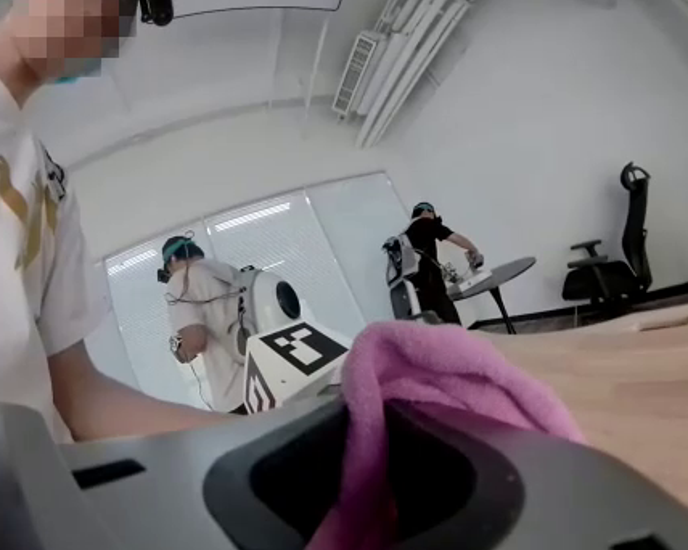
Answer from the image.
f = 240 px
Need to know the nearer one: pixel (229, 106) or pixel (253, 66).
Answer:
pixel (253, 66)
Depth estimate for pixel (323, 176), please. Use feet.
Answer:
8.9
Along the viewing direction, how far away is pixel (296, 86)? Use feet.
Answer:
7.9
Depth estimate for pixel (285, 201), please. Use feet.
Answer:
8.3
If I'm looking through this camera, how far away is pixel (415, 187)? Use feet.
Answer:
9.3
